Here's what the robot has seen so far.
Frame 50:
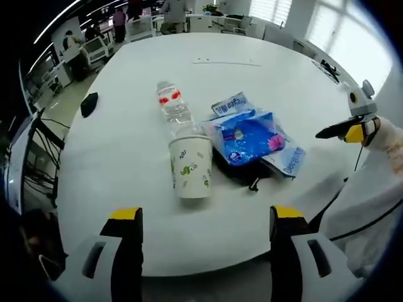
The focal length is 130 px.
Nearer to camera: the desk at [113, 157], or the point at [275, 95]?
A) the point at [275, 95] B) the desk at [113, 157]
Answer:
B
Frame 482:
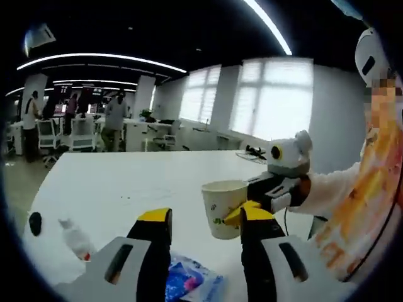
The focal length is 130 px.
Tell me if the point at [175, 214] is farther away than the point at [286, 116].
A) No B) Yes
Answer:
A
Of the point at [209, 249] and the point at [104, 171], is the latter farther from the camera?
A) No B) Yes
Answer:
B
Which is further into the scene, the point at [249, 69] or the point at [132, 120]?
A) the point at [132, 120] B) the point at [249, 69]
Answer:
A
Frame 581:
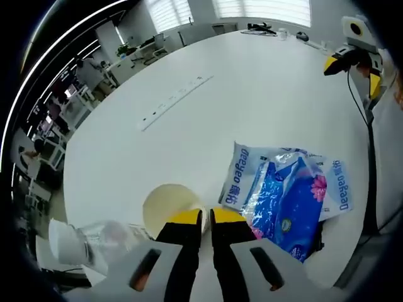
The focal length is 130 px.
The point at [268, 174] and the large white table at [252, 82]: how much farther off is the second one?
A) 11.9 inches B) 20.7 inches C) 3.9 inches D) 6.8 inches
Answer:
D
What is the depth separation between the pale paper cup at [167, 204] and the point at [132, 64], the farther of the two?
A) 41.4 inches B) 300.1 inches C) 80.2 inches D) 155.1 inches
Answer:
C
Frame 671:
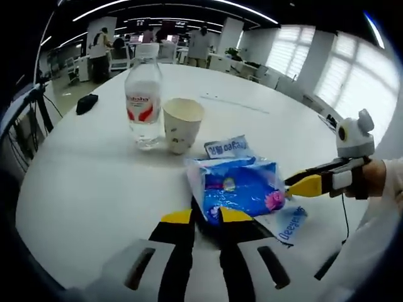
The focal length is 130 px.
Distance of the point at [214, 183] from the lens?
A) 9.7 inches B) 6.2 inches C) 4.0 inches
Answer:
B
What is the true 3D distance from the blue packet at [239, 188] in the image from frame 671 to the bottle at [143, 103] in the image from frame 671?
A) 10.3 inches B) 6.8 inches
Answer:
B
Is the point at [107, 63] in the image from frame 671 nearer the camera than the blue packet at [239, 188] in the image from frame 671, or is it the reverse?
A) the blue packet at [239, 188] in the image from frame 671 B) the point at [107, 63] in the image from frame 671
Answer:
A
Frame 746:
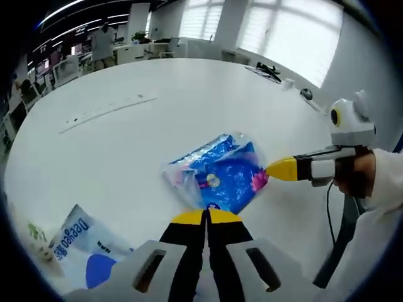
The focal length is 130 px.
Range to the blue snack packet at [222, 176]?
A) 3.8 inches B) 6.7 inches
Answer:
B
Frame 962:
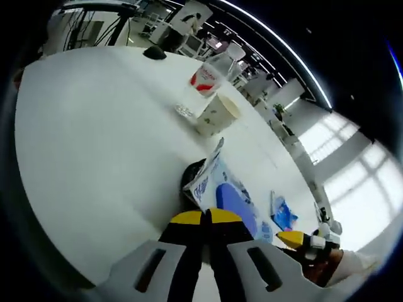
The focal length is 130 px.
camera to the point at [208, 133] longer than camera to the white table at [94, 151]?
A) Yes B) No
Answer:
A
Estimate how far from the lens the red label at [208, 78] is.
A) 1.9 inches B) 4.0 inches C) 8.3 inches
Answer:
C
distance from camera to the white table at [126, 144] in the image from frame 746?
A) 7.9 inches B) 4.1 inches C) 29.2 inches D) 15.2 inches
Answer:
A
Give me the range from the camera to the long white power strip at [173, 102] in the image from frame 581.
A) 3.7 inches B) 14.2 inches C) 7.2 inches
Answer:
B
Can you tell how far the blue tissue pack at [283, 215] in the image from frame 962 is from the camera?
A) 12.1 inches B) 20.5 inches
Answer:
A
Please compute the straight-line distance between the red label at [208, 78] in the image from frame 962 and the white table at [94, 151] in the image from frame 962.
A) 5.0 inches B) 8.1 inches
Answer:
B
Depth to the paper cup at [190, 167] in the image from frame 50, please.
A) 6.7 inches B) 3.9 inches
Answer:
A
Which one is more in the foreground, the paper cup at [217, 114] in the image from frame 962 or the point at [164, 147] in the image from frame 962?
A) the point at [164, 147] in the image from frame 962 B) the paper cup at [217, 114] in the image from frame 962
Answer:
A
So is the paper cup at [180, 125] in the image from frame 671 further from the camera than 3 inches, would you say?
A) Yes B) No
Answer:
A
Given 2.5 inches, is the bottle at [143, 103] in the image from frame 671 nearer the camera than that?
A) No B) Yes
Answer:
A
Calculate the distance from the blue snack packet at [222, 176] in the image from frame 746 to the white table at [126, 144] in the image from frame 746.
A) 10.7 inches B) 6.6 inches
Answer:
B
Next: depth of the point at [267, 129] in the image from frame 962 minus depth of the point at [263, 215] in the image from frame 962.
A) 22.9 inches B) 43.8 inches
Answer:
A
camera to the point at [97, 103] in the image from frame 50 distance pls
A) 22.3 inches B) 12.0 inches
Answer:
B
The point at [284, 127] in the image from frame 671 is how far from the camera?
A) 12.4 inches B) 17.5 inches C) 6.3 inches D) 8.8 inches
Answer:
B
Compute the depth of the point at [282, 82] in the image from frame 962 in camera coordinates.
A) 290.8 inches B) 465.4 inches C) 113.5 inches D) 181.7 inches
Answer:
D
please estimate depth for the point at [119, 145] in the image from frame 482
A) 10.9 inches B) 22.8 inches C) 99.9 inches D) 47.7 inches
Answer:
C
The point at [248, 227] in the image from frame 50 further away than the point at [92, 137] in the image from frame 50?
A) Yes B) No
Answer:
B
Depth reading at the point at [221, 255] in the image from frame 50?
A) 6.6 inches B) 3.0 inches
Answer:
A
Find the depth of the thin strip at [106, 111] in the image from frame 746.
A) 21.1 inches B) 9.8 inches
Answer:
B
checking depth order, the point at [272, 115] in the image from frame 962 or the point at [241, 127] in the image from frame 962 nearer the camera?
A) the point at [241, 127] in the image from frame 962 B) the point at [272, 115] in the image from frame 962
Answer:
A
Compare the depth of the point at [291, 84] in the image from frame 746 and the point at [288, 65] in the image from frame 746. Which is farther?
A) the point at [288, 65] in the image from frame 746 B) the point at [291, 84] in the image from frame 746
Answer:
A
